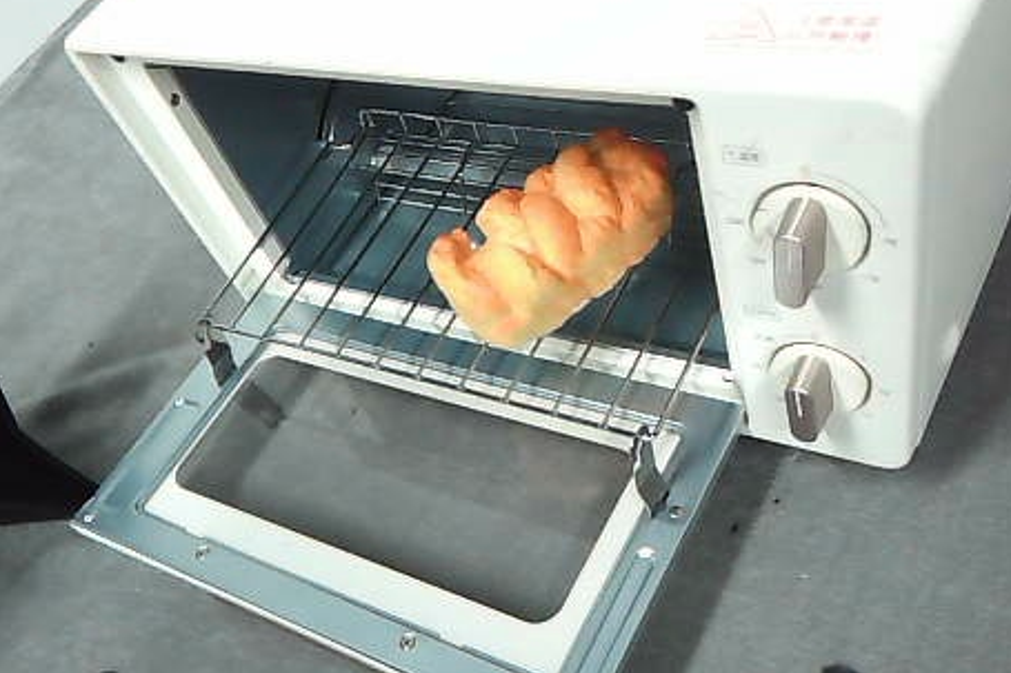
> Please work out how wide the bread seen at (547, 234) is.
~2.2 inches
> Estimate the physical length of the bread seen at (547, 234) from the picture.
~4.1 inches
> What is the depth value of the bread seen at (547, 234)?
~15.6 inches
